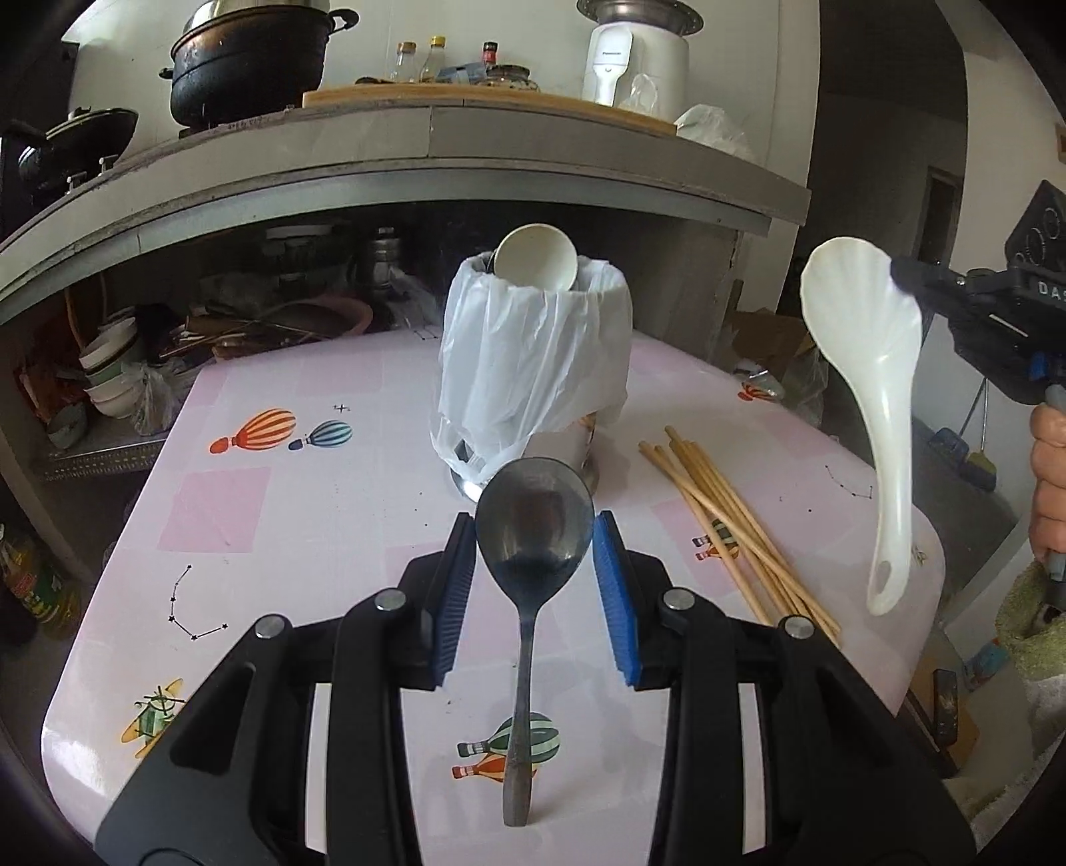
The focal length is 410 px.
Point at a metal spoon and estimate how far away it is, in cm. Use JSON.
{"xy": [534, 518], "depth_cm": 12.9}
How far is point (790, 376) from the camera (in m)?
1.188
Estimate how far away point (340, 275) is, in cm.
77.5
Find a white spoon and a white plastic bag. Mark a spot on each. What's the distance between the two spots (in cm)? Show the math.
White spoon: at (864, 323), depth ≈ 13.6 cm
White plastic bag: at (531, 362), depth ≈ 21.4 cm
Gap in the image plane ≈ 15.1 cm
Depth gap = 21.4 - 13.6 = 7.8 cm
Distance = √(gap in the image plane² + depth gap²) = √(15.1² + 7.8²) = 17.0 cm
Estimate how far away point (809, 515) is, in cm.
30.9
